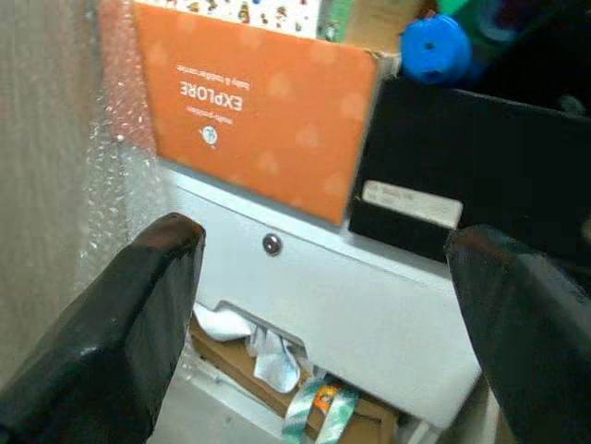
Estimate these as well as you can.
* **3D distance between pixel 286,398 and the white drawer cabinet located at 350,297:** 20.4 cm
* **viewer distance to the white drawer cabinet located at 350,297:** 36.6 cm
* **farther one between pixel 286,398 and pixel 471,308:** pixel 286,398
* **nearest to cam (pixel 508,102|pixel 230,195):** pixel 508,102
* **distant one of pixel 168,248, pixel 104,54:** pixel 104,54
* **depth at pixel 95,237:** 38.7 cm
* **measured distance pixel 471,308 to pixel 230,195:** 30.0 cm
